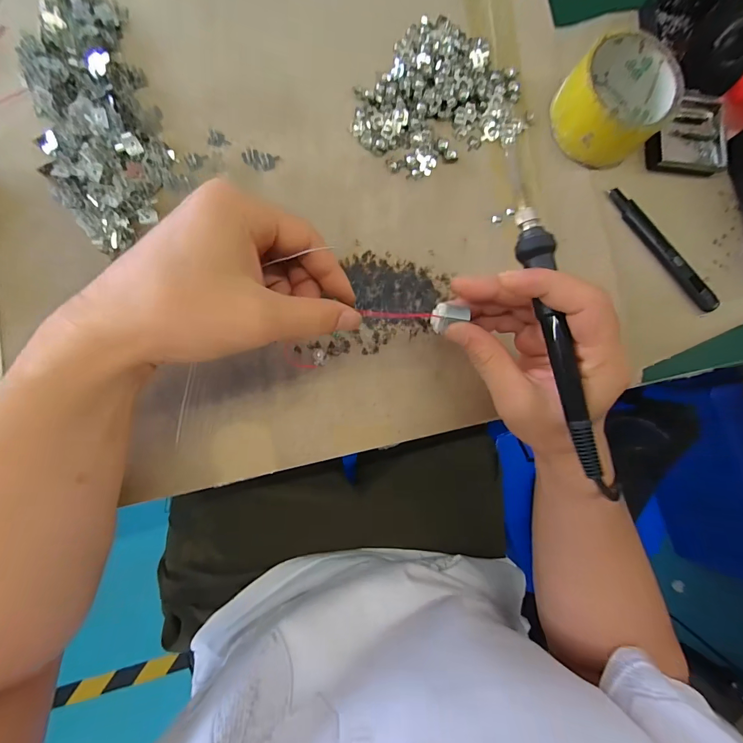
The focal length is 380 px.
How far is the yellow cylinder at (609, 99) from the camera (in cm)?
31.3
